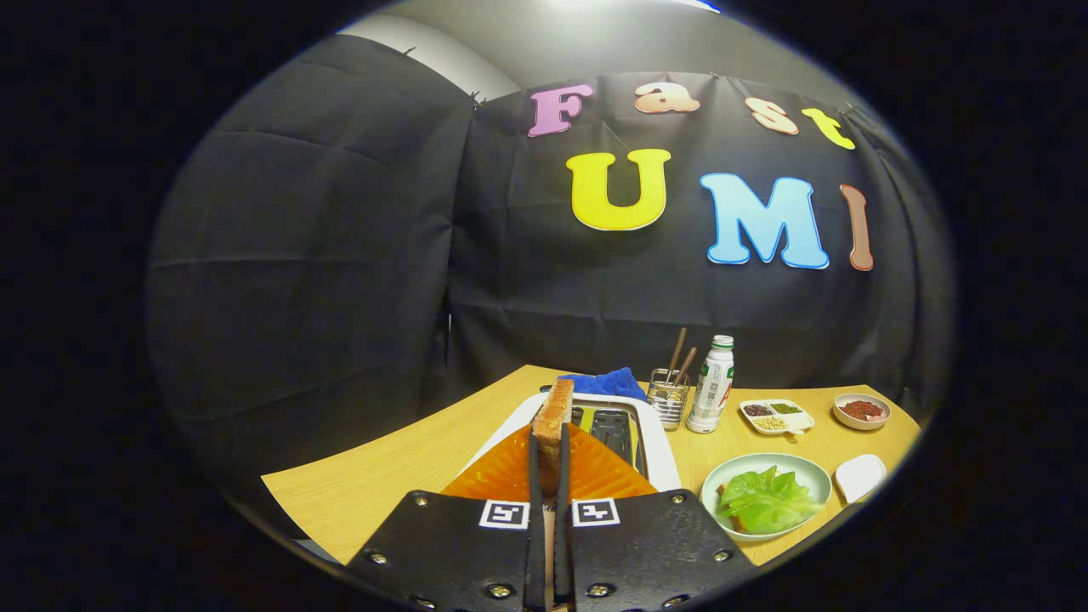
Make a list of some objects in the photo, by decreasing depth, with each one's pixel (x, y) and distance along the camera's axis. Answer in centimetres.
- yellow letter U: [591, 206]; 74.1 cm
- blue cloth: [620, 382]; 50.5 cm
- metal utensil holder: [669, 400]; 44.7 cm
- white bottle: [716, 378]; 39.6 cm

